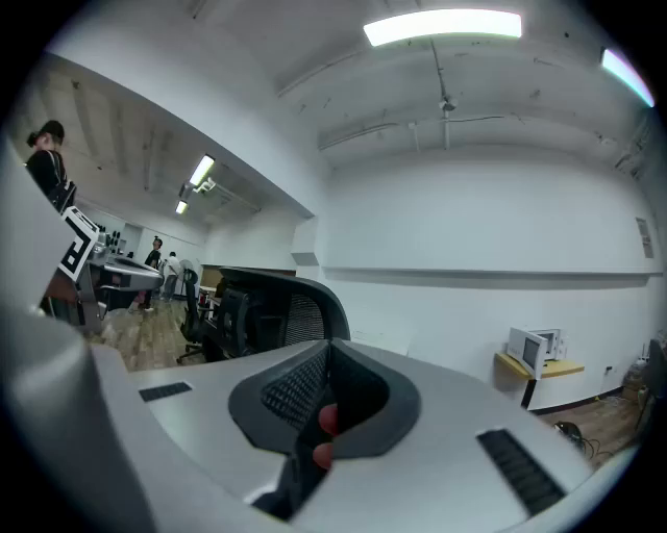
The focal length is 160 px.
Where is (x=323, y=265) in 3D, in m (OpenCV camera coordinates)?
(-0.145, 0.013, 2.040)

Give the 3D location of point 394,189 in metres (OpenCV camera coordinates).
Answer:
(0.741, -0.934, 1.781)

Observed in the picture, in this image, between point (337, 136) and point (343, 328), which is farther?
point (337, 136)

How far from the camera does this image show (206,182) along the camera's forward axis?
2427 mm

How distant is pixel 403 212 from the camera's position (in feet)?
5.442

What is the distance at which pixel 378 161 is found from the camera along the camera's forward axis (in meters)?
2.000

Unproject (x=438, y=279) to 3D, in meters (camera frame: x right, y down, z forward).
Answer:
(1.078, 0.152, 1.468)

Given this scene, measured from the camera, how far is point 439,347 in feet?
4.276

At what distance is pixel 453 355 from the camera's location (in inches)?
47.58

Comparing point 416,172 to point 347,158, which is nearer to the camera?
point 416,172

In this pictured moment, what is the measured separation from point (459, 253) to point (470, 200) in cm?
62.9

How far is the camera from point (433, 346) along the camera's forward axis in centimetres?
133.5

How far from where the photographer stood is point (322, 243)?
207.2 cm

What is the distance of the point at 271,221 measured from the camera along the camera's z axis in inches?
119.26

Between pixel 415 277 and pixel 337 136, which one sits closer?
pixel 415 277

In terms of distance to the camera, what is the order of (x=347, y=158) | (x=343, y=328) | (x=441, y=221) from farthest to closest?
(x=347, y=158) > (x=441, y=221) > (x=343, y=328)

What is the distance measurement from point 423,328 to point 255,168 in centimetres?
230.3

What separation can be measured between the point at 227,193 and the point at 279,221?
1626mm

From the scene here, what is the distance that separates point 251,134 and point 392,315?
2.372m

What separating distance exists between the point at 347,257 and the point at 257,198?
2.969 metres

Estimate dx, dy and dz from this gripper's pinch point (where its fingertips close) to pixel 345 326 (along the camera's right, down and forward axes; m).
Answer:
(0.027, 0.063, 0.178)

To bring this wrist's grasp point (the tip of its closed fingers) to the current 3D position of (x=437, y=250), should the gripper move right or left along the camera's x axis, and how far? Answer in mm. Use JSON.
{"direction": "right", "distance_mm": 1021}

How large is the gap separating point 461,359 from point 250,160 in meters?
2.787

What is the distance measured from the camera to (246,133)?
3.693 feet

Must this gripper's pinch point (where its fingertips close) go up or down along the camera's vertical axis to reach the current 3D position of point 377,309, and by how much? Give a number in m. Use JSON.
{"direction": "down", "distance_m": 0.455}

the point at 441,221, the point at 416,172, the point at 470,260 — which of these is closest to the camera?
the point at 470,260

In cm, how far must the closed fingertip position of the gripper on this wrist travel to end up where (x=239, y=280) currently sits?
24.4
